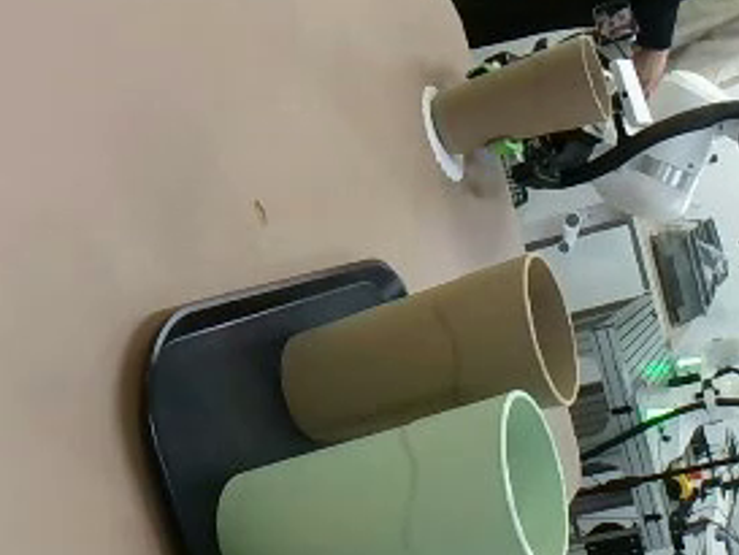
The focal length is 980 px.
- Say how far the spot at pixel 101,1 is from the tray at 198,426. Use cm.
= 22.7
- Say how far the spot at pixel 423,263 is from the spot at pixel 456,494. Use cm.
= 48.1
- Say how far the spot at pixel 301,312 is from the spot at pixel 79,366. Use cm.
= 20.1
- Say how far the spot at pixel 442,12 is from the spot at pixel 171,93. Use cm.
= 66.5
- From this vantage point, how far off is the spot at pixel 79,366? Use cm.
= 41.7
